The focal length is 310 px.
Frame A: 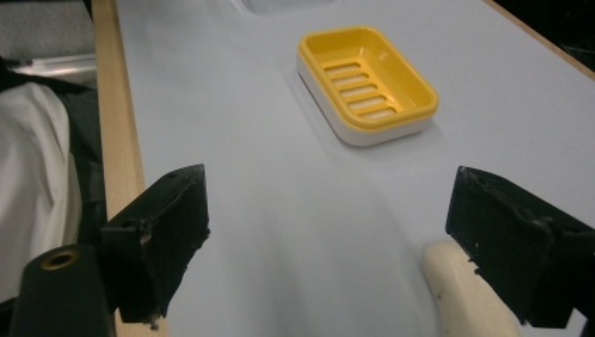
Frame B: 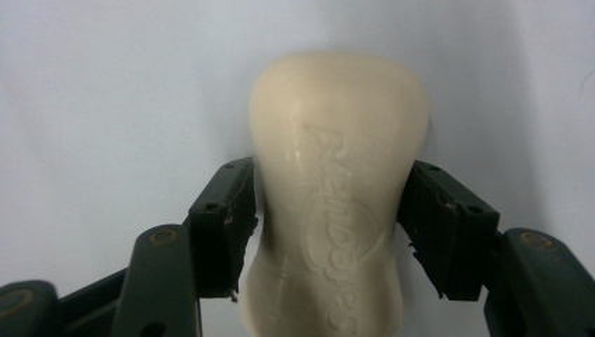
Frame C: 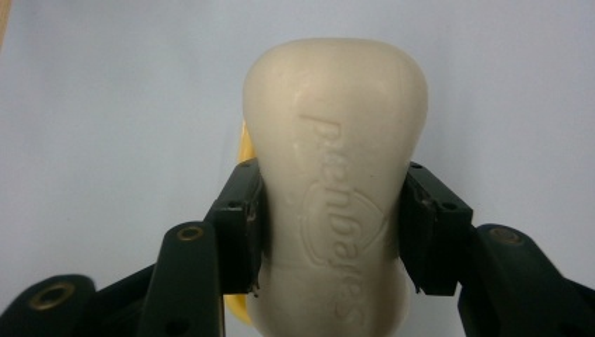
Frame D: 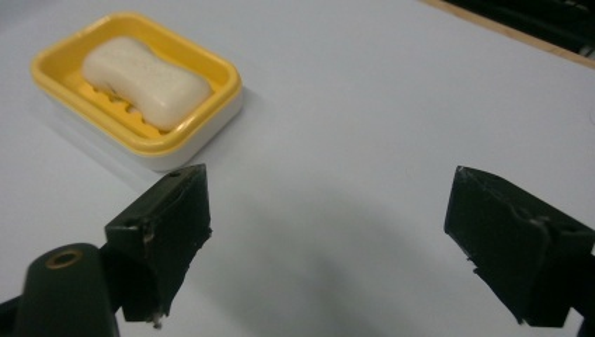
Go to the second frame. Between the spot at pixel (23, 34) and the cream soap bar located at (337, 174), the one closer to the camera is the cream soap bar located at (337, 174).
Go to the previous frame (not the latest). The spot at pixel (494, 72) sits twenty-two centimetres from the camera.
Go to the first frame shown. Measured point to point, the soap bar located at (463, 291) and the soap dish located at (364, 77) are twenty-one centimetres apart.
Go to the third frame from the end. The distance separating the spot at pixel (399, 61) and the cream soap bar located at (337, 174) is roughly six centimetres.
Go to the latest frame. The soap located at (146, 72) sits twenty centimetres from the camera.
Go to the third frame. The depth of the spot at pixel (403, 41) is twenty-two centimetres.
